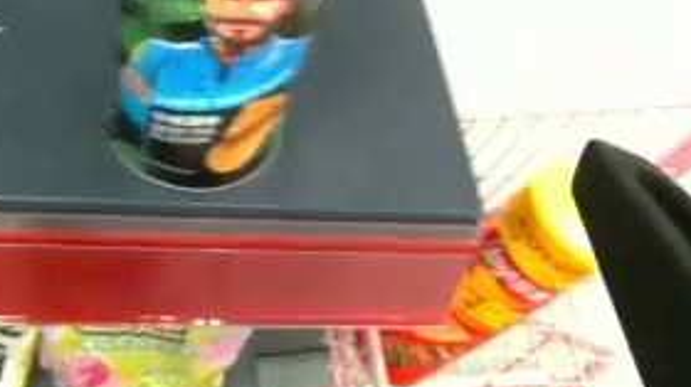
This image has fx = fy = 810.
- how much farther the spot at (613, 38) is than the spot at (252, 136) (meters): 1.740
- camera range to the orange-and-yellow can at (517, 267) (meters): 0.484
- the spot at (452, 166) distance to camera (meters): 0.312
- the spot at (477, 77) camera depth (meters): 1.823
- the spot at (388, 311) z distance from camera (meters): 0.316
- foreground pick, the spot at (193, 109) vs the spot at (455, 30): spot at (193, 109)
